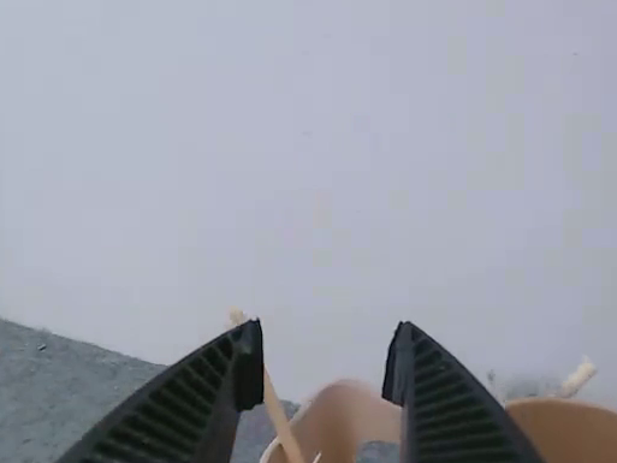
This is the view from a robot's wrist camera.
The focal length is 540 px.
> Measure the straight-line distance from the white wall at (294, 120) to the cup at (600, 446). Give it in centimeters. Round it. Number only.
28
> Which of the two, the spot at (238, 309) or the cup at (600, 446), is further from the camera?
spot at (238, 309)
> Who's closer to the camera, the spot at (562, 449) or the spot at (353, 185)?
spot at (562, 449)
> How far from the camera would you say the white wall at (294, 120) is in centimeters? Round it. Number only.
40
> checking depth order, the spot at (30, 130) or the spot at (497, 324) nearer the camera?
spot at (497, 324)
